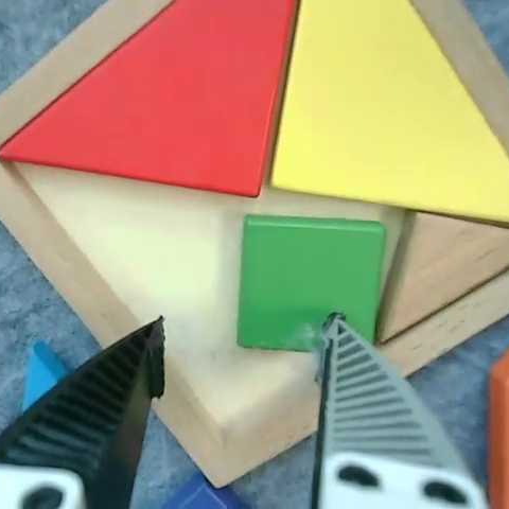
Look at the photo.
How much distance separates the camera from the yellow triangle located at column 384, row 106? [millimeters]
Close to 109 mm.

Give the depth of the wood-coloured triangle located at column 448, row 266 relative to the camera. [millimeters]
I'd estimate 116 mm.

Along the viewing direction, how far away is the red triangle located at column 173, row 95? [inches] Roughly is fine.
5 in.

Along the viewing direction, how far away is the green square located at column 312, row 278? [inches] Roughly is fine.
Roughly 5 in.

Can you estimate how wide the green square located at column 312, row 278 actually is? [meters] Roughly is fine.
I'd estimate 0.03 m.

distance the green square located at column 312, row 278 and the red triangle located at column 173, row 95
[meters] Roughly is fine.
It comes to 0.06 m.

